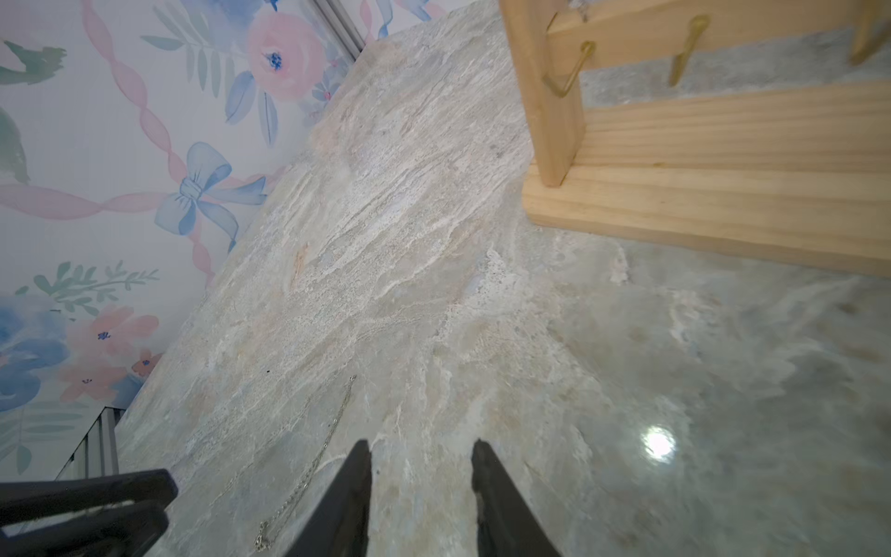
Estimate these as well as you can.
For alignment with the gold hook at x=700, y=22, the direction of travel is right.
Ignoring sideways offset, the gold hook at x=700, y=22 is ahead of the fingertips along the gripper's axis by 3.5 in.
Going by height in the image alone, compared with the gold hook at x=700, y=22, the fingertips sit lower.
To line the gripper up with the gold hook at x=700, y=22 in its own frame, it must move 4.6 in up.
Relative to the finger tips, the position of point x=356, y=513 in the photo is lower.
